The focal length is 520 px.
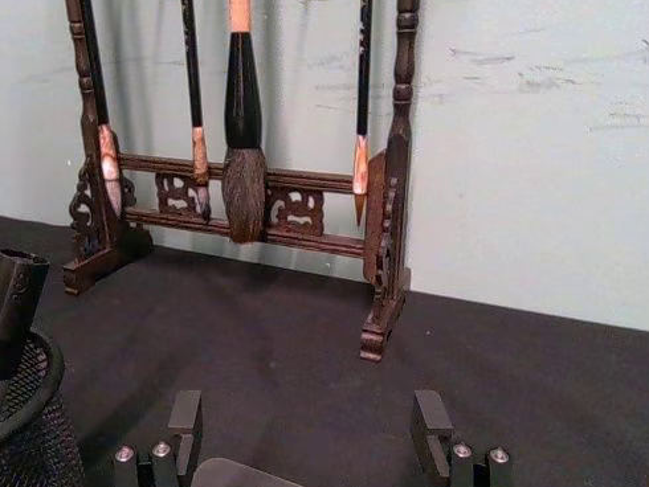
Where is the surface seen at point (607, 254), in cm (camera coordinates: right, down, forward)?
(18.8, 0.7, 36.2)

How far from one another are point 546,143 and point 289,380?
224mm

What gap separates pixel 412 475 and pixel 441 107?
0.237m

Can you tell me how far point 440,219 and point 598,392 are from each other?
0.497 ft

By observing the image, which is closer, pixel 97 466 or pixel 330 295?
pixel 97 466

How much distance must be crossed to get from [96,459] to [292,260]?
0.240 metres

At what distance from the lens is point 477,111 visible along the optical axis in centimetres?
35.7

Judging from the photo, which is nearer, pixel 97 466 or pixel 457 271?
pixel 97 466

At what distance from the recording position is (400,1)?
295mm

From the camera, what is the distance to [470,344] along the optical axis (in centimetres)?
35.4

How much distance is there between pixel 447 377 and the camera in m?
0.320

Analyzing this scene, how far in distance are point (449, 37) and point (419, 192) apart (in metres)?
0.108

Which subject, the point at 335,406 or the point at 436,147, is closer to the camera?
the point at 335,406

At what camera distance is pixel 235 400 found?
0.298m

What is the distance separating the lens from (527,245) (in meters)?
0.378

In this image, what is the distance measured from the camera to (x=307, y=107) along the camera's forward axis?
40.0cm

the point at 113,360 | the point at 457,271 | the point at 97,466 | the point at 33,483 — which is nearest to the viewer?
the point at 33,483

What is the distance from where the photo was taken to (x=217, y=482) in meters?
0.243

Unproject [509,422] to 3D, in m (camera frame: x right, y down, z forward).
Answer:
(0.098, 0.096, 0.285)

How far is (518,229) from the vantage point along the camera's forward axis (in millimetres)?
376

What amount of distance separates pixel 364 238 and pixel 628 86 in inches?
7.10

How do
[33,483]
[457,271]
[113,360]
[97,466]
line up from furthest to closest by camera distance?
[457,271] > [113,360] > [97,466] > [33,483]

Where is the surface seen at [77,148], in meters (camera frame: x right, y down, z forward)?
(-0.250, -0.096, 0.508)
